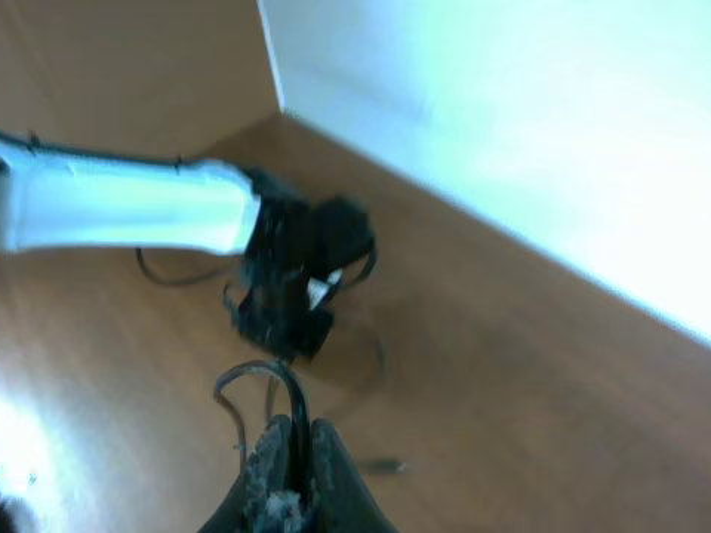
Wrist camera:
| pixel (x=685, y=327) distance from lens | 611 mm |
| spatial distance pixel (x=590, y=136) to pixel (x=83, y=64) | 772 mm |
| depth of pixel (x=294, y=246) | 417 mm |
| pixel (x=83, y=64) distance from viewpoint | 763 mm |
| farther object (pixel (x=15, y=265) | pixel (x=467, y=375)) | pixel (x=15, y=265) |
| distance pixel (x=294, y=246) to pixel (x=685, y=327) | 493 mm |
